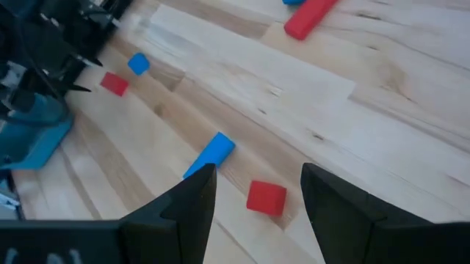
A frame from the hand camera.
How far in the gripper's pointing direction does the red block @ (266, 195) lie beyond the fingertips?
119 millimeters

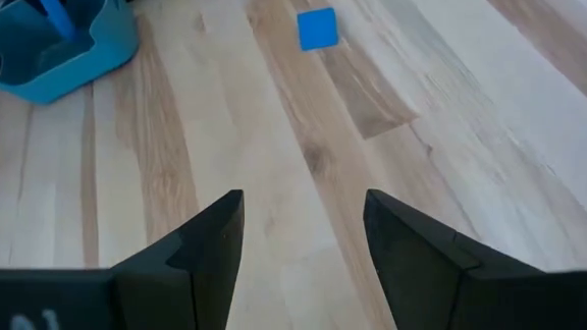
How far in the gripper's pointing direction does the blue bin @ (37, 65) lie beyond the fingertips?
298 millimeters

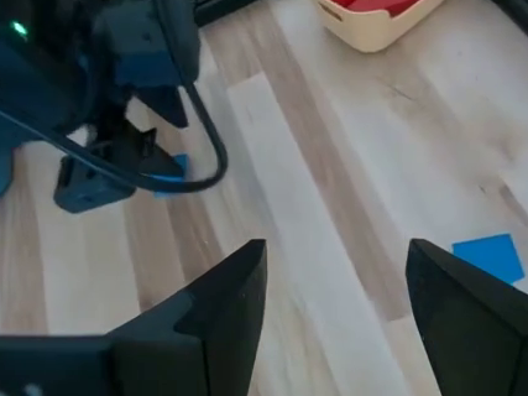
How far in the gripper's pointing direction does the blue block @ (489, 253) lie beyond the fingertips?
139 millimeters

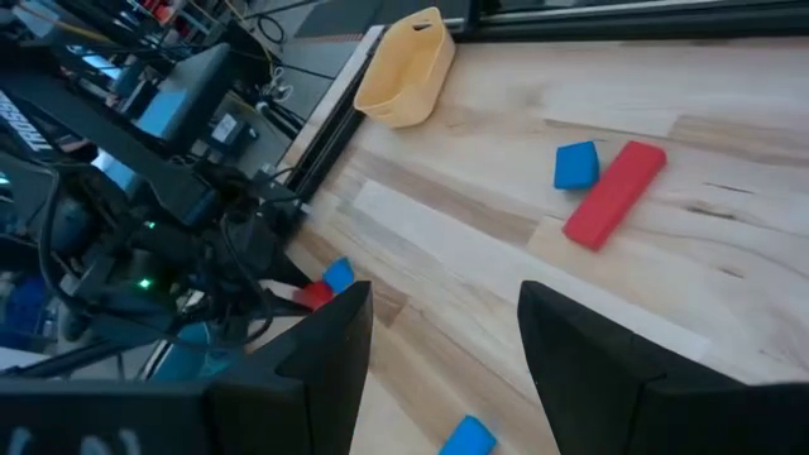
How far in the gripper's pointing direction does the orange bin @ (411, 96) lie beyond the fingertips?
429 millimeters

